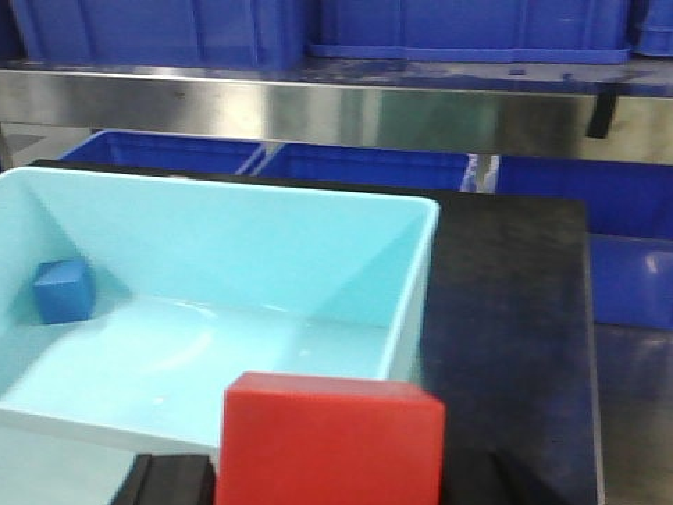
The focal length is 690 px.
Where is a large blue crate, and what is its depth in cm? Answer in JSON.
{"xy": [490, 31], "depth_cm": 73.0}
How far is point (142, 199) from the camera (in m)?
0.483
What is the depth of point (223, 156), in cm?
151.8
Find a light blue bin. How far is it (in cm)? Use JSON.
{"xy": [227, 278], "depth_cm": 49.8}
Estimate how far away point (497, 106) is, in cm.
59.5
